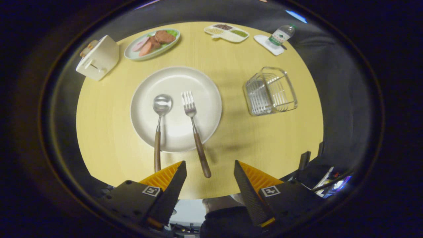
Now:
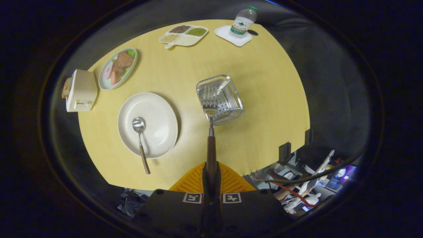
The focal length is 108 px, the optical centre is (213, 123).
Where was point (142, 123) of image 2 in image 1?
[170, 103]
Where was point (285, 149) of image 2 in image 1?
[305, 157]
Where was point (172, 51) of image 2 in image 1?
[216, 42]
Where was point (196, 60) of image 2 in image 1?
[240, 56]
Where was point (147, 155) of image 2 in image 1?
[163, 147]
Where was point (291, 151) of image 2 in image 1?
[309, 160]
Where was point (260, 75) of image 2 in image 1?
[290, 83]
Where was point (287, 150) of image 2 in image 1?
[306, 159]
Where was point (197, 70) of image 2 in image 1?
[241, 64]
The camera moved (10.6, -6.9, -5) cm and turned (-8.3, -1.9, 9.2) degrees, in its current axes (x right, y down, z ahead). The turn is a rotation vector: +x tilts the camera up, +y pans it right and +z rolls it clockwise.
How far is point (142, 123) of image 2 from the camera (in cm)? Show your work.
In image 1: (170, 103)
Lens distortion: too large to triangulate
Estimated depth ≈ 26.8 cm
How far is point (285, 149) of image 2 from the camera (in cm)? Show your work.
In image 1: (305, 157)
Lens distortion: too large to triangulate
Estimated depth ≈ 33.2 cm
